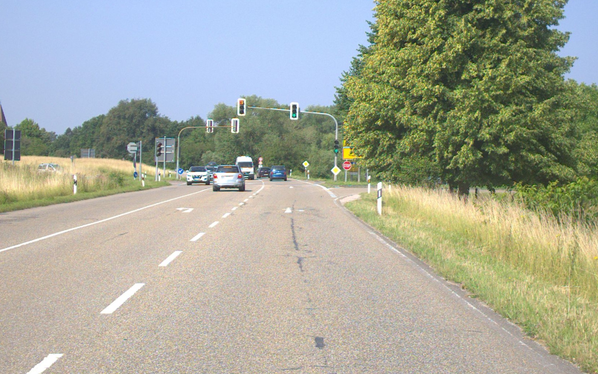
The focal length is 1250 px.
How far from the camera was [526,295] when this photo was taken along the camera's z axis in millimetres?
14133

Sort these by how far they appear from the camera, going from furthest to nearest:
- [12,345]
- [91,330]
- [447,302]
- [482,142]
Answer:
[482,142] → [447,302] → [91,330] → [12,345]

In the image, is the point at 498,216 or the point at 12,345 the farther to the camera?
the point at 498,216

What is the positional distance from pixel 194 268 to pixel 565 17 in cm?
3830

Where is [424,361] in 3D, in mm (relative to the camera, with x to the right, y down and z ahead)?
(986, 1364, 9857)

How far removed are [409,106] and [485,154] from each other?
13.3 ft

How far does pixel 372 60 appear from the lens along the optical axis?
5789 centimetres

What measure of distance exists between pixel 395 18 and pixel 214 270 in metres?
35.4

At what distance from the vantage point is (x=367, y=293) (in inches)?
582

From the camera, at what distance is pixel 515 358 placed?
32.9 feet

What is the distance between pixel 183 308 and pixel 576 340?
4.42 m

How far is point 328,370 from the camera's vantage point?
9255 mm

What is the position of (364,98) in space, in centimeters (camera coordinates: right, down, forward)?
(299, -404, 5762)

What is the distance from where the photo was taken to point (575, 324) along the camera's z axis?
1168 centimetres

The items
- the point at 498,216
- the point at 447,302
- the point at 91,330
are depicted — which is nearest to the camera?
the point at 91,330

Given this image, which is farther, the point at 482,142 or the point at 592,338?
the point at 482,142

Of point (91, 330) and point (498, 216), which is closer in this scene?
point (91, 330)

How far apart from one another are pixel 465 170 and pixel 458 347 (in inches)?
1590

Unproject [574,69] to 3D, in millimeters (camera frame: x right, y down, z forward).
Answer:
(11505, -4866, 52261)

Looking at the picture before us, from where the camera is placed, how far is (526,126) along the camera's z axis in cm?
4940

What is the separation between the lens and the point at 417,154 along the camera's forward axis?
51.4m

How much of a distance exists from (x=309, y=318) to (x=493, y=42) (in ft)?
132

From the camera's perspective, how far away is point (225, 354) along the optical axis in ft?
32.8
